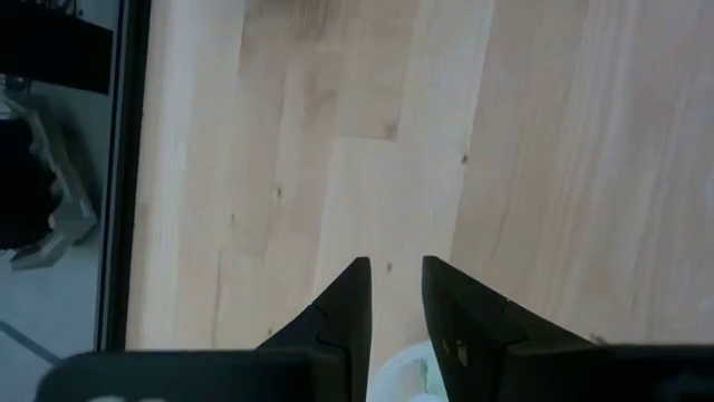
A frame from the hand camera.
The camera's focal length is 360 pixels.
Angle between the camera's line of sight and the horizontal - 65 degrees
